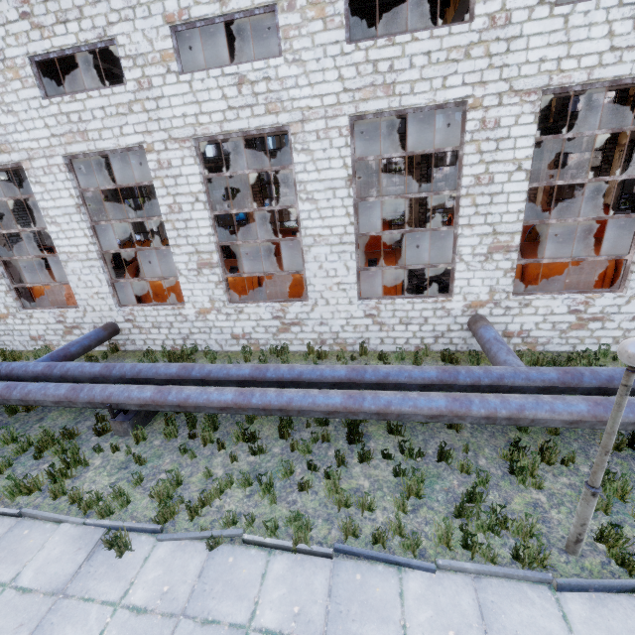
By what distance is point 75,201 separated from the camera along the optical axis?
10.5 metres

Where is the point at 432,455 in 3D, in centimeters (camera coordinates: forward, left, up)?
(652, -235, -284)

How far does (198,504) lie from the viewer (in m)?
5.79

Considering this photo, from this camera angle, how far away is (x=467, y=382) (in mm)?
6887

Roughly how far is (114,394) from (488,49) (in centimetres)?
1183

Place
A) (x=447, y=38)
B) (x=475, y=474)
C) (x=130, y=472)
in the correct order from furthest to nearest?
1. (x=447, y=38)
2. (x=130, y=472)
3. (x=475, y=474)

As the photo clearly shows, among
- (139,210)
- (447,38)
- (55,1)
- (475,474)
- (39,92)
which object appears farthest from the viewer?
(139,210)

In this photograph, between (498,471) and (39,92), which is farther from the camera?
(39,92)

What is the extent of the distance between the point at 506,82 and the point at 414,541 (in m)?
9.74

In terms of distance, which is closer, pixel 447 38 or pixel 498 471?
pixel 498 471

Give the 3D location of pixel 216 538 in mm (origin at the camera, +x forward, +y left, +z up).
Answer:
(5148, 1633, -3580)

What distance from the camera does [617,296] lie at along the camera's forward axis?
8.85 meters

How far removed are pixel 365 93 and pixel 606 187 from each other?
984 inches

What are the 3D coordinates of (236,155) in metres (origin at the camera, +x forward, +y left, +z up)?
(26.33, 6.71, 13.45)

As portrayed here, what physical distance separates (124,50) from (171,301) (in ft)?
29.8

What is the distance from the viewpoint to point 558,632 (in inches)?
152

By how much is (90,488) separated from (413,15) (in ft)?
63.4

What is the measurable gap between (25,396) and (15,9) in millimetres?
10379

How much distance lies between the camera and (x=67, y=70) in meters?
14.9

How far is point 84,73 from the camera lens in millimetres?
14844

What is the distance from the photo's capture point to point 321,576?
4676 mm

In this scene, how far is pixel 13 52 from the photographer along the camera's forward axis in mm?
9023

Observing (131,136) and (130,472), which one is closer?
(130,472)
